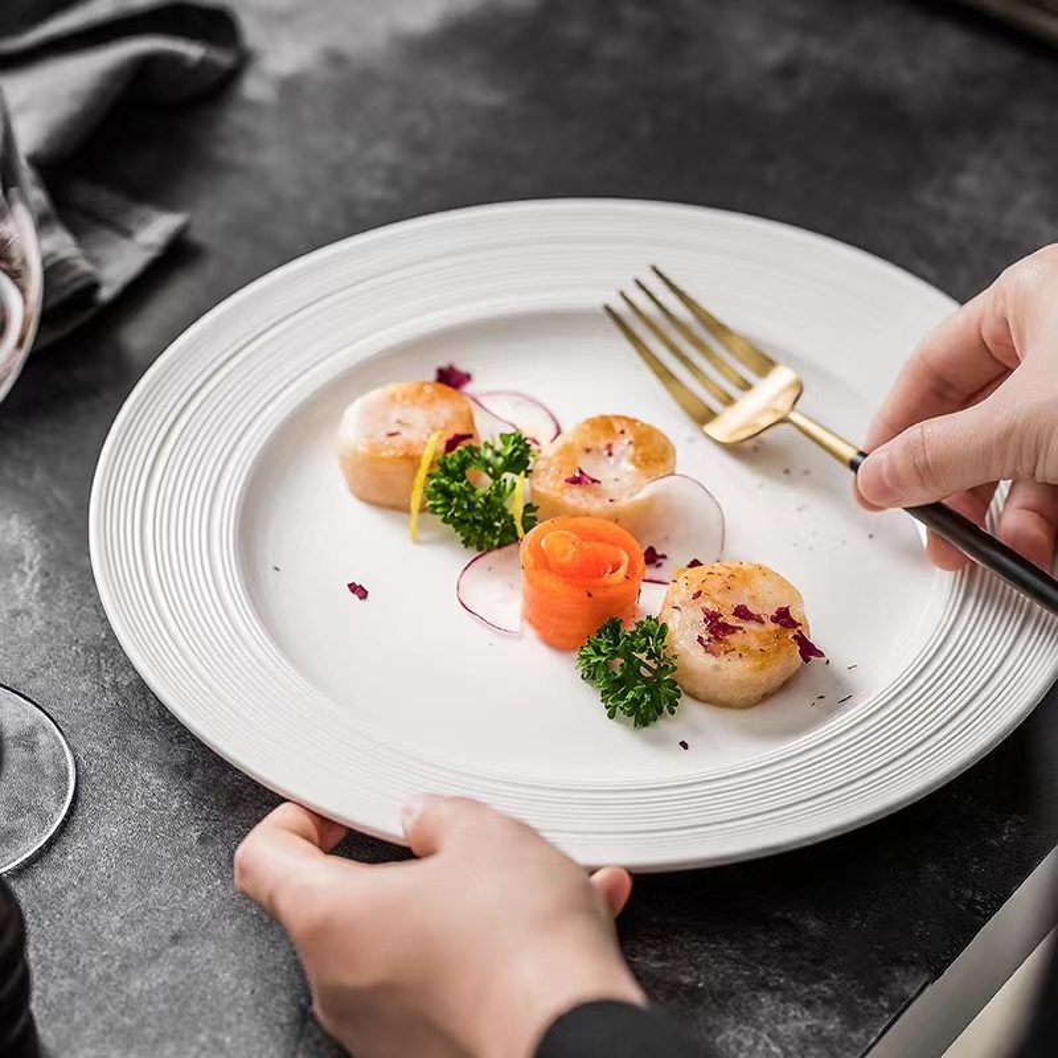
[request] What's the minimum gripper opening that fits around the curly parsley garnish at (486, 497)?
[reply] Close to 3.3 centimetres.
[request] How wide is the carrot rose garnish at (578, 578) where the fingers would close on it?
[reply] Looks like 3.7 centimetres.
[request] Judging by the image, how wide do you think the seared scallop at (735, 632) is?
[reply] I'd estimate 4.1 centimetres.
